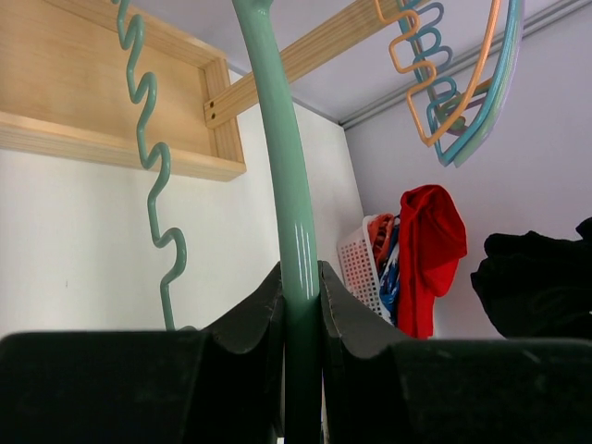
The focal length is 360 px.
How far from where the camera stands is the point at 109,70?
52.0 centimetres

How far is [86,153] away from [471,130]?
441mm

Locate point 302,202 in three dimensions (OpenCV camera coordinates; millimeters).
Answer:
(0, -6, 107)

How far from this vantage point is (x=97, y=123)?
48.2 centimetres

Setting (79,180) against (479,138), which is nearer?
(479,138)

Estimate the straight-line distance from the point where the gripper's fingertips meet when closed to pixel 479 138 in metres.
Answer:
0.28

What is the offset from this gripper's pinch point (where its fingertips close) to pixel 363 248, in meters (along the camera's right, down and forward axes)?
(0.134, 0.037, 0.635)

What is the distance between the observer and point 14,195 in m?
0.39

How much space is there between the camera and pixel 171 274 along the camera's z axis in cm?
50.0

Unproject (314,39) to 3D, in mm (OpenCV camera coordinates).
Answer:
(19, -251, 492)

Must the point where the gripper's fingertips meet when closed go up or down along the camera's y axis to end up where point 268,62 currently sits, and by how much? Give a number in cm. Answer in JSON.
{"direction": "up", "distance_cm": 7.1}

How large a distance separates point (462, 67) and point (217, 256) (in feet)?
2.57

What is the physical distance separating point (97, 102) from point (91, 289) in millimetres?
256

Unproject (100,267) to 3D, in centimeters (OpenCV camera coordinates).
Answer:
(-24.5, 5.5, 43.8)

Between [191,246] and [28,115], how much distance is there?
258 millimetres

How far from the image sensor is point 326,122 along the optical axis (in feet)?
3.32

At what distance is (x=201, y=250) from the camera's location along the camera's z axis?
56.1 centimetres

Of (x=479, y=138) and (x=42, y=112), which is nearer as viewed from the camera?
(x=479, y=138)

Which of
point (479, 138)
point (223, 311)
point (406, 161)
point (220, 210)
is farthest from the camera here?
point (406, 161)

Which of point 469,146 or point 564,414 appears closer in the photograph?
point 564,414

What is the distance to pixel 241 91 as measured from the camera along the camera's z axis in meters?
0.58

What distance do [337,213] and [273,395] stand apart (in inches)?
33.11

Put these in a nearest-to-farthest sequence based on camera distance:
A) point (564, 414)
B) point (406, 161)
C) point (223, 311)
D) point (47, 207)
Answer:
1. point (564, 414)
2. point (47, 207)
3. point (223, 311)
4. point (406, 161)

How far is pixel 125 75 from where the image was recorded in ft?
1.77

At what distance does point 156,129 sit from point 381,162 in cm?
68.0

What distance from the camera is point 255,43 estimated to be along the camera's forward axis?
11.8 cm

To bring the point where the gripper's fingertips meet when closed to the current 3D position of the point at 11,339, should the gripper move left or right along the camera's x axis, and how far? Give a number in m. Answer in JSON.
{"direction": "left", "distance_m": 0.029}
